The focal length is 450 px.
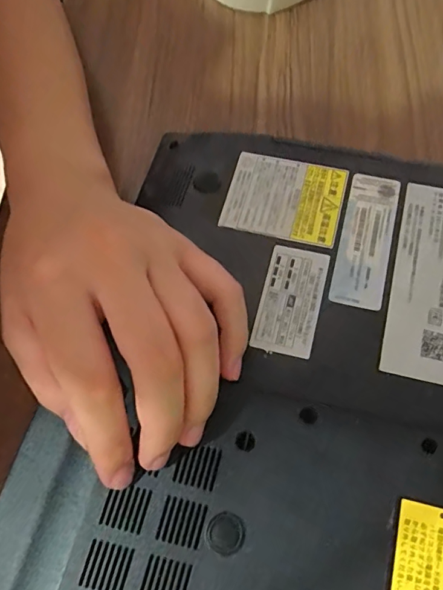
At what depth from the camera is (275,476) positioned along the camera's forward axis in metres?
0.169

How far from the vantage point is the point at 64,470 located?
0.598ft

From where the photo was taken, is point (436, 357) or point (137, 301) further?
point (436, 357)

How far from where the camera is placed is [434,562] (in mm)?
149

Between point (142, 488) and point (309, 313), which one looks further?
point (309, 313)

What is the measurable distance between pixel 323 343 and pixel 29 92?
200 millimetres

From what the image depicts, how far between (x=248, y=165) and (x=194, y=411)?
12.7 cm

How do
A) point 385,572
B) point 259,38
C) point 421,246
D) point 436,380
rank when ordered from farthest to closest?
point 259,38, point 421,246, point 436,380, point 385,572

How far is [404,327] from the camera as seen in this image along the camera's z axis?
0.186m

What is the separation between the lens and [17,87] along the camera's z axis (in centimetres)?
25.4

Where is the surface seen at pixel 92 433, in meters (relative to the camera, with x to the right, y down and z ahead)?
(-0.043, 0.047, 0.154)

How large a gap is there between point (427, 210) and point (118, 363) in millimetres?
154

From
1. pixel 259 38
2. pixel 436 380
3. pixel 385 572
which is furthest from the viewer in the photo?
pixel 259 38

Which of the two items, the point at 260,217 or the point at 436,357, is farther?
the point at 260,217

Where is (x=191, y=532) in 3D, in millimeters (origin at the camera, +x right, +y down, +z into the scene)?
(-11, 87, 164)

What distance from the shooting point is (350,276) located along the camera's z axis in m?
0.199

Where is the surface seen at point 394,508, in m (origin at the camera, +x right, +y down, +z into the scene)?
(0.064, 0.079, 0.159)

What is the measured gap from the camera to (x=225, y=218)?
21.8 centimetres

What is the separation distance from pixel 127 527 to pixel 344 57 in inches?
12.32

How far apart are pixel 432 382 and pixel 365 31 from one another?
26.7 centimetres

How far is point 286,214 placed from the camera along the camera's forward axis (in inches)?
8.45

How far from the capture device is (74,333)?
152 millimetres

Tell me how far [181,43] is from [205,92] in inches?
2.01
